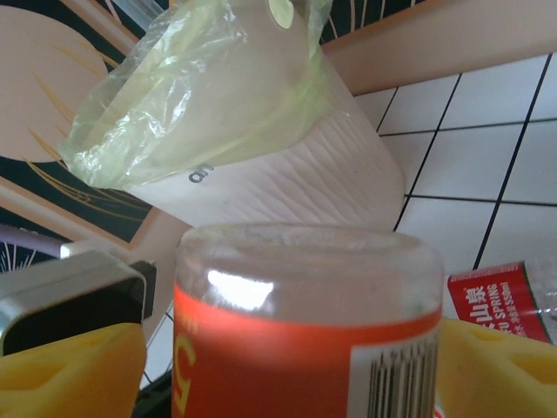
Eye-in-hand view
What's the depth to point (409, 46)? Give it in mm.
476 mm
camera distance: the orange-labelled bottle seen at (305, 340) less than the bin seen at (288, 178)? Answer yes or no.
yes
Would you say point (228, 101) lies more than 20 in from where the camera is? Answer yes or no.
no
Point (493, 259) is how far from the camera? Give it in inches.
12.4 in
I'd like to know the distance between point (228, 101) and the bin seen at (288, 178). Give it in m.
0.096 m
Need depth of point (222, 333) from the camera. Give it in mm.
69 mm
